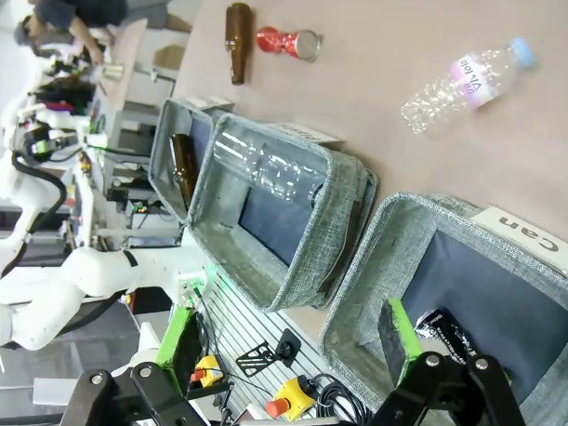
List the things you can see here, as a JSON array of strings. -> ["grey fabric bins", "clear plastic bottle with a blue cap", "clear plastic bottle in a bin", "brown bottle on the table", "brown bottle in a bin", "red can", "dark crushed can", "label cards", "black gripper with green-edged fingers", "white robot arms", "yellow boxes with red buttons", "black cables", "slotted metal plate", "table", "person"]
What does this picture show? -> A robot workspace seen from a gripper's camera, with bottles and cans on a table and in grey fabric bins, and white robot arms and a person in the background.
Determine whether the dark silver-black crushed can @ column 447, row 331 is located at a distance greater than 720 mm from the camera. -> No.
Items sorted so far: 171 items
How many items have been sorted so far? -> 171 items
